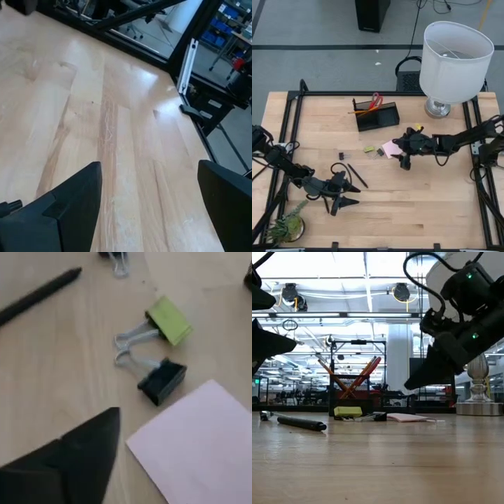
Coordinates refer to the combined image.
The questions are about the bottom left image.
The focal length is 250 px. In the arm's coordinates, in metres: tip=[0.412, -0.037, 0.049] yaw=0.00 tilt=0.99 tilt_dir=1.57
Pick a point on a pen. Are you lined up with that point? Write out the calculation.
Pen: pixel (8, 311)
Where the gripper would land if it went straight down: (179, 459)
Gap right in the image ≈ -0.145 m
Gap up in the image ≈ 0.122 m
Image right, in the arm's axes = (cos(yaw), sin(yaw)) = (cos(0.00), sin(0.00)) = (1.000, 0.000)
Image up, in the arm's axes = (-sin(yaw), cos(yaw)) = (0.000, 1.000)
Move = gap right × image right + gap up × image up = -0.145 × (1.000, 0.000) + 0.122 × (0.000, 1.000) = (-0.145, 0.122) m
Target = tip + move = (0.412, -0.037) + (-0.145, 0.122) = (0.267, 0.085) m
Length of the move = √((-0.145)² + 0.122²) = 0.189 m
Lined up (within 0.02 m)? 0.189 ≥ 0.02, so no
